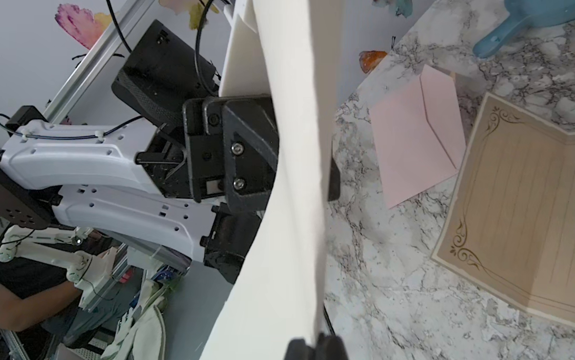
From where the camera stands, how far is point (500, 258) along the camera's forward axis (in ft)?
1.050

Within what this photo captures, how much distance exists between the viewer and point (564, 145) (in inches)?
13.93

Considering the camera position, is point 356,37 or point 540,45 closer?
point 540,45

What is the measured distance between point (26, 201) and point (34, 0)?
371 mm

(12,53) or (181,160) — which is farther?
(12,53)

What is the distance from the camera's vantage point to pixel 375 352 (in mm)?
401

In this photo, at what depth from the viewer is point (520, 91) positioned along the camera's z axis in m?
0.424

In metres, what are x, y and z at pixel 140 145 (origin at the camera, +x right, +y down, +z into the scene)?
(-0.137, -0.031, 0.340)

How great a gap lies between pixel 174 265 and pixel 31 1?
55.0 cm

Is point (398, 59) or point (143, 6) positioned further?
point (398, 59)

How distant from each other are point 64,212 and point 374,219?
400 mm

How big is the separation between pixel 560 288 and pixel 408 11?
23.81 inches

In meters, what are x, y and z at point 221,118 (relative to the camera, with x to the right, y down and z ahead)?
(-0.036, -0.032, 0.200)

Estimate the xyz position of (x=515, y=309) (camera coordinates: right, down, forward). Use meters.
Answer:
(0.209, 0.110, 0.320)

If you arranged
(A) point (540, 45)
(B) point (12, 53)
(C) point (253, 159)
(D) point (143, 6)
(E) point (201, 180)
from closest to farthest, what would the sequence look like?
(C) point (253, 159) → (E) point (201, 180) → (A) point (540, 45) → (D) point (143, 6) → (B) point (12, 53)

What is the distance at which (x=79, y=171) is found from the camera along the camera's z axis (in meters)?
0.378

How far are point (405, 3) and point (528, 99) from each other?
40.6 centimetres

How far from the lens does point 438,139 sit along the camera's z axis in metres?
0.482

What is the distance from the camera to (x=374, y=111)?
624 millimetres

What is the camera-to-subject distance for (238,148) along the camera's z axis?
0.195 meters

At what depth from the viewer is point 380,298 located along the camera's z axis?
431 millimetres

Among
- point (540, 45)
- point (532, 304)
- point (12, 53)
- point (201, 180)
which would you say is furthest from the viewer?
point (12, 53)

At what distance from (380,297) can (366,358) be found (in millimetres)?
64
